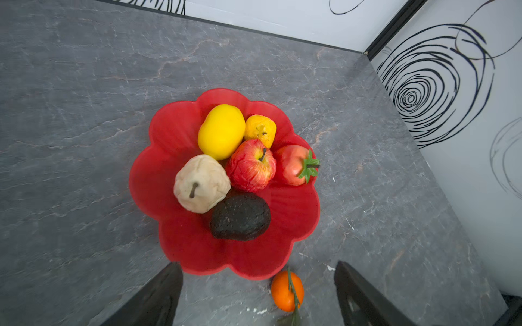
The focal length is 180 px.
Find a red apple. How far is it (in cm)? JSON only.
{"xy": [251, 165], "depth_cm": 23.4}
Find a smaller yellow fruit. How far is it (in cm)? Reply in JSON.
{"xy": [260, 128], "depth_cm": 27.3}
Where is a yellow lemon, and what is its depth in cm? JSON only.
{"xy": [221, 129], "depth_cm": 24.8}
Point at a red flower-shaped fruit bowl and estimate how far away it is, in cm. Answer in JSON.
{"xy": [256, 258], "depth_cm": 22.5}
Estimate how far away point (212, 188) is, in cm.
20.9
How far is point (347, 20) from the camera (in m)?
0.54
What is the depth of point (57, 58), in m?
0.28
